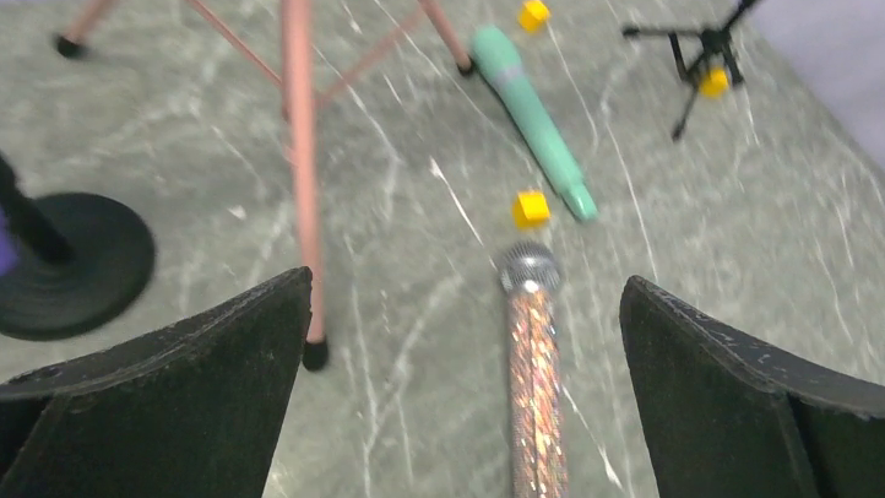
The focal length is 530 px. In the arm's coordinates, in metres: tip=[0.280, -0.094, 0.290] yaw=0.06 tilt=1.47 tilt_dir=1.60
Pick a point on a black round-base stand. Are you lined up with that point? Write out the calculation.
Black round-base stand: pixel (56, 297)
Going straight down, the gripper lands at: (371, 451)
Offset right in the image ≈ -0.221 m
Offset up in the image ≈ 0.078 m
Image right, in the arm's axes = (cos(yaw), sin(yaw)) = (cos(0.06), sin(0.06)) = (0.998, 0.060)
Image up, in the arm's axes = (-sin(yaw), cos(yaw)) = (-0.060, 0.998)
Move = offset right × image right + offset up × image up = -0.221 × (0.998, 0.060) + 0.078 × (-0.060, 0.998) = (-0.225, 0.065) m
Target = tip + move = (0.280, -0.094) + (-0.225, 0.065) = (0.055, -0.029) m
Length of the move = √((-0.225)² + 0.065²) = 0.234 m
Lined up (within 0.02 m)? 0.234 ≥ 0.02, so no
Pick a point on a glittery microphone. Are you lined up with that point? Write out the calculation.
Glittery microphone: pixel (528, 263)
Going straight down, the gripper lands at: (371, 451)
Offset right in the image ≈ 0.106 m
Offset up in the image ≈ 0.144 m
Image right, in the arm's axes = (cos(yaw), sin(yaw)) = (cos(0.06), sin(0.06)) = (0.998, 0.060)
Image up, in the arm's axes = (-sin(yaw), cos(yaw)) = (-0.060, 0.998)
Move = offset right × image right + offset up × image up = 0.106 × (0.998, 0.060) + 0.144 × (-0.060, 0.998) = (0.097, 0.150) m
Target = tip + move = (0.280, -0.094) + (0.097, 0.150) = (0.377, 0.056) m
Length of the move = √(0.097² + 0.150²) = 0.179 m
Lined up (within 0.02 m)? 0.179 ≥ 0.02, so no
